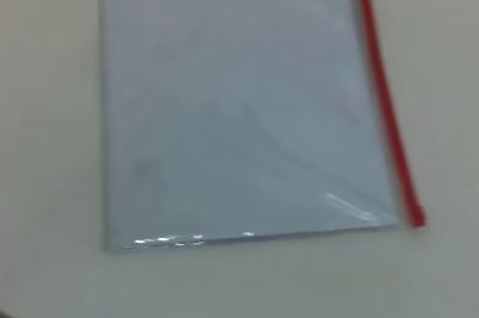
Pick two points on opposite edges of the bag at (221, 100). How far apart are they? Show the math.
Real size ~ 23.4 cm
Endpoints: (102, 103), (389, 96)
Size in pixels = sqrt((389 - 102)**2 + (103 - 96)**2) = 287 px
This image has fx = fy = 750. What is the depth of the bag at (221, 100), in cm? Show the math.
Distance from the camera = focal length * real size / size in pixels = 750 * 23.4 / 287 = 61.1 cm
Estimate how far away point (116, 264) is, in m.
0.537
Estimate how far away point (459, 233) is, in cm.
56.2
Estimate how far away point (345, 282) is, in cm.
53.8
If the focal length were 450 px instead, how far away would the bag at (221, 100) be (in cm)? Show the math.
Distance from the camera = focal length * real size / size in pixels = 450 * 23.4 / 287 = 36.7 cm
